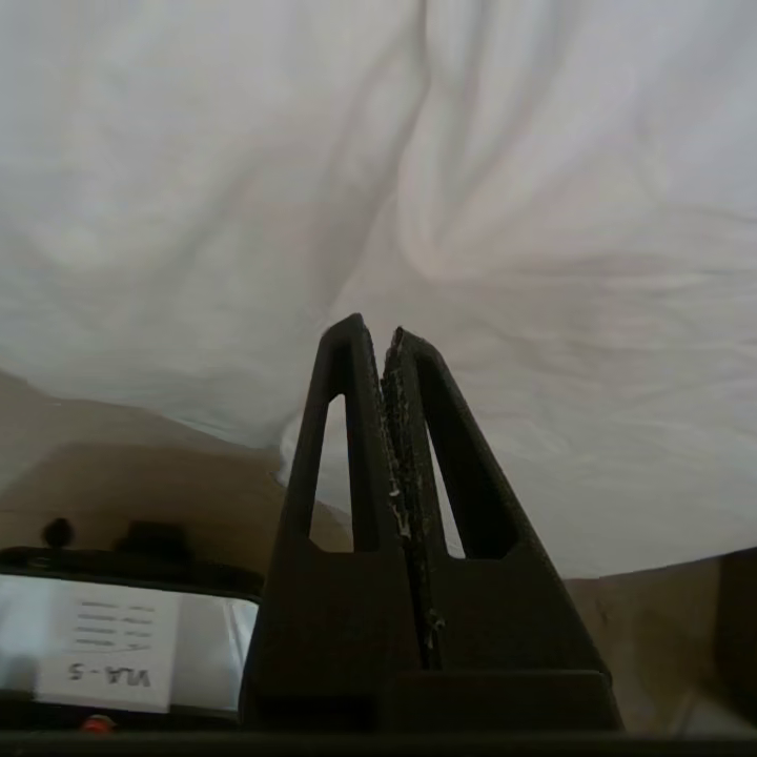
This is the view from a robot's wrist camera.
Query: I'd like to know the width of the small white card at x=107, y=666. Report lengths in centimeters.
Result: Something like 9.3 cm.
